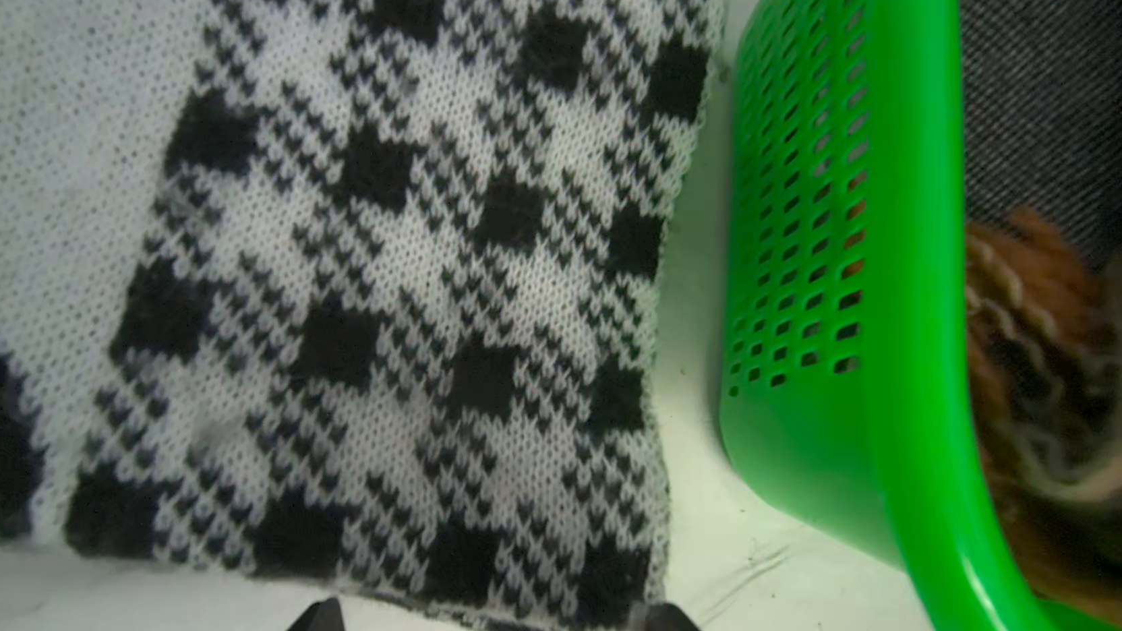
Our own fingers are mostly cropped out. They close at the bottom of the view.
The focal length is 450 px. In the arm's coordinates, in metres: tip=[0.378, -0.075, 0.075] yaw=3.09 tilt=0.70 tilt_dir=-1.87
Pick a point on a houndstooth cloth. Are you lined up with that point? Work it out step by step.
Houndstooth cloth: pixel (265, 221)
Going straight down, the gripper lands at: (495, 612)
Error right in the image ≈ -0.057 m
Error up in the image ≈ 0.086 m
Image right, in the arm's axes = (cos(yaw), sin(yaw)) = (cos(3.09), sin(3.09)) = (-0.999, 0.052)
Image up, in the arm's axes = (-sin(yaw), cos(yaw)) = (-0.052, -0.999)
Move = error right · image right + error up · image up = -0.057 · (-0.999, 0.052) + 0.086 · (-0.052, -0.999) = (0.052, -0.089) m
New position = tip + move = (0.378, -0.075) + (0.052, -0.089) = (0.430, -0.164) m
Distance to move = √(0.052² + (-0.089)²) = 0.103 m
Lined up (within 0.02 m)? 0.103 ≥ 0.02, so no
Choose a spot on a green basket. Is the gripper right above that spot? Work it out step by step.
Green basket: pixel (845, 384)
Going straight down, the gripper lands at: (495, 612)
Error right in the image ≈ 0.077 m
Error up in the image ≈ 0.048 m
Image right, in the arm's axes = (cos(yaw), sin(yaw)) = (cos(3.09), sin(3.09)) = (-0.999, 0.052)
Image up, in the arm's axes = (-sin(yaw), cos(yaw)) = (-0.052, -0.999)
Move = error right · image right + error up · image up = 0.077 · (-0.999, 0.052) + 0.048 · (-0.052, -0.999) = (-0.079, -0.044) m
New position = tip + move = (0.378, -0.075) + (-0.079, -0.044) = (0.299, -0.119) m
Distance to move = √((-0.079)² + (-0.044)²) = 0.090 m
Lined up (within 0.02 m)? 0.090 ≥ 0.02, so no
